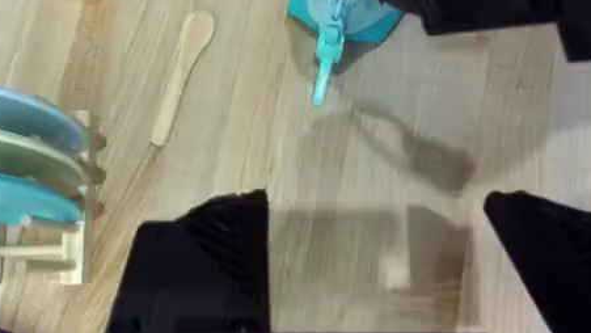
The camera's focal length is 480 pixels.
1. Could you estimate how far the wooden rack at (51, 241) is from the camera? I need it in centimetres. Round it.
34 cm
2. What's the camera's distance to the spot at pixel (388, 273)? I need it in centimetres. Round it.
33 cm
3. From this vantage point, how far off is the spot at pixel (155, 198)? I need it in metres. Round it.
0.35 m
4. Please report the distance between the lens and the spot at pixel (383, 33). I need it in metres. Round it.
0.35 m
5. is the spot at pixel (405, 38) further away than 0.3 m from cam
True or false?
true
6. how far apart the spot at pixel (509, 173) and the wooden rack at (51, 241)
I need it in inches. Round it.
13 in
